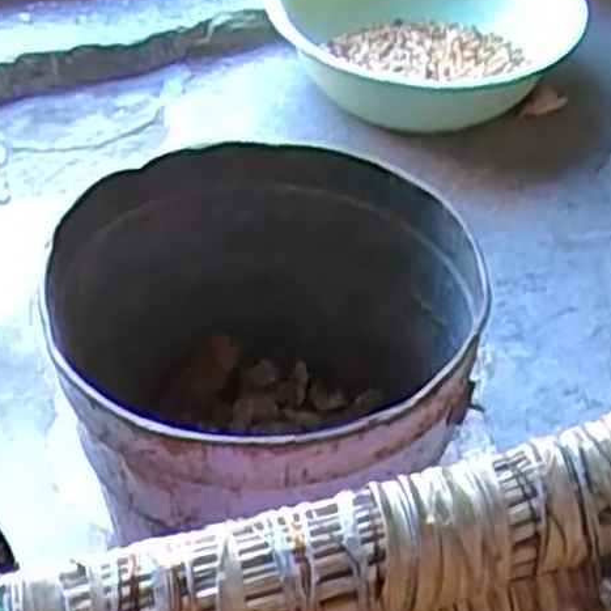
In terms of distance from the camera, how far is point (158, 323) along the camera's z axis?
66.8 cm

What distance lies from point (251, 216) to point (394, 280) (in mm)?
103

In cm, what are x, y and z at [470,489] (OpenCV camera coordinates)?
(5.1, 5.8, 29.8)

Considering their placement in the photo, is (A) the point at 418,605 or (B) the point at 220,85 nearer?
(A) the point at 418,605

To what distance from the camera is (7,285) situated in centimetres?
96.6

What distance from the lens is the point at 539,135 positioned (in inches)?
42.34

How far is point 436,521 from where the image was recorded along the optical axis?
0.29 meters

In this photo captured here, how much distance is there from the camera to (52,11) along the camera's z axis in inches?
43.13

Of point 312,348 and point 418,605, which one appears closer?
point 418,605

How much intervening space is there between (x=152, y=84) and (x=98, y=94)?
0.06m

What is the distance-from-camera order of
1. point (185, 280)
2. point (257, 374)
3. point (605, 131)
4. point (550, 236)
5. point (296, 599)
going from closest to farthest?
1. point (296, 599)
2. point (185, 280)
3. point (257, 374)
4. point (550, 236)
5. point (605, 131)

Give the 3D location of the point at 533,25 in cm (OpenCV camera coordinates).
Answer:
(26.9, -33.0, 114.8)

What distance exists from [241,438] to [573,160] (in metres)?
0.71

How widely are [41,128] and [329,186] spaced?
0.53m

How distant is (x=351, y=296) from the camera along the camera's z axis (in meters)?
0.68

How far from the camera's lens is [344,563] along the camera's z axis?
0.29 metres

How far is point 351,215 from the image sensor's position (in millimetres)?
623

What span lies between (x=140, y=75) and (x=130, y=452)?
0.69 m

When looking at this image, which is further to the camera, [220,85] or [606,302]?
[220,85]

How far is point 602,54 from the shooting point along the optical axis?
119.8cm

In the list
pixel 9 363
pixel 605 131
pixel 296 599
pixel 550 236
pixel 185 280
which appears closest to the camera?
pixel 296 599

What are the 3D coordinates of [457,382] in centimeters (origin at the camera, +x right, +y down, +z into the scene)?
(8.1, 4.1, 51.3)

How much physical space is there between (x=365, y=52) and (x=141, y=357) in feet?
1.88
